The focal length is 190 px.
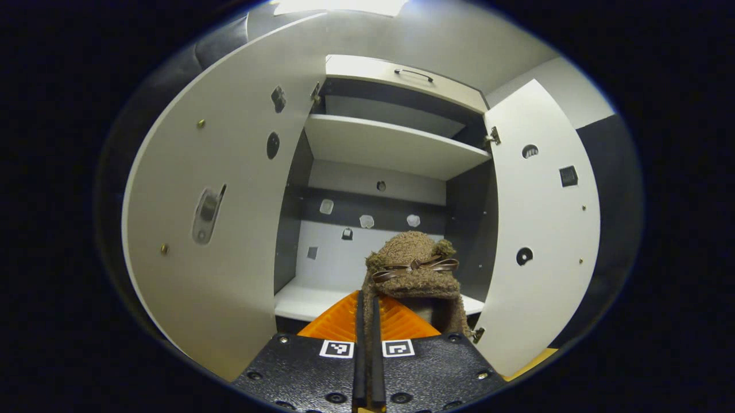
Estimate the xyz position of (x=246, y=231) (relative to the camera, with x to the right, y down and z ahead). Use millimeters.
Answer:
(-135, 27, 174)

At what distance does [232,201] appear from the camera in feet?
0.46

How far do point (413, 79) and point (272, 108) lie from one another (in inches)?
16.55

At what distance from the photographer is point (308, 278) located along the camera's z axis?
20.43 inches

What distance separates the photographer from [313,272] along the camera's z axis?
0.53m

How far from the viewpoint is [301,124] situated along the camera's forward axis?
0.966 ft

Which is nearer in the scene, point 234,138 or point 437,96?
point 234,138

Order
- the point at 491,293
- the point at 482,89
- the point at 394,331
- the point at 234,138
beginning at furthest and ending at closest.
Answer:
the point at 482,89 → the point at 491,293 → the point at 234,138 → the point at 394,331

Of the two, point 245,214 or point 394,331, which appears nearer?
point 394,331

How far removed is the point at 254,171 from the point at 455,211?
55.5cm

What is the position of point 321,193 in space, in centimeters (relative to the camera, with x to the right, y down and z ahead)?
(-13.9, -5.8, 55.4)

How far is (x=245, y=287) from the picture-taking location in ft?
0.54

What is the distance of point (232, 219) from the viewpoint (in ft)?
0.47

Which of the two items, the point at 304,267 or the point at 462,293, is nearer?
the point at 462,293

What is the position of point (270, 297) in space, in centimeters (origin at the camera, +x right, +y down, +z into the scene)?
(-15.9, 16.5, 24.2)

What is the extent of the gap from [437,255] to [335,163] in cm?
50.7

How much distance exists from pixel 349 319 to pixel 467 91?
67.7 centimetres

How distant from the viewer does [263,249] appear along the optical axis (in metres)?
0.22

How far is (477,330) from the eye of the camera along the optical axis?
11.48 inches

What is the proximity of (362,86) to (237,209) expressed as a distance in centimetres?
45.9

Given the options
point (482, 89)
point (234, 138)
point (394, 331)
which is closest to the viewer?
point (394, 331)

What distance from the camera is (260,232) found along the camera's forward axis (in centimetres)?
21.3

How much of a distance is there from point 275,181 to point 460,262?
0.52 meters
